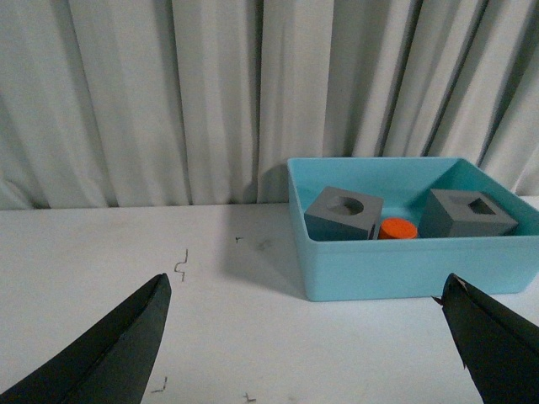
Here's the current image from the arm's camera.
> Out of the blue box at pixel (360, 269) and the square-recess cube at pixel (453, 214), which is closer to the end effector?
The blue box.
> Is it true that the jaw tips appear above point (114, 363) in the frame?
Yes.
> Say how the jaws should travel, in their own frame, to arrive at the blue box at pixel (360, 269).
3.9 inches to the right / 7.6 inches down / 9.1 inches forward.
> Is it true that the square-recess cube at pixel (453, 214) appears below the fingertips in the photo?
No.
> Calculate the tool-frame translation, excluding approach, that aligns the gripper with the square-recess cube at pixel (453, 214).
9.7 inches to the right / 6.7 inches down.
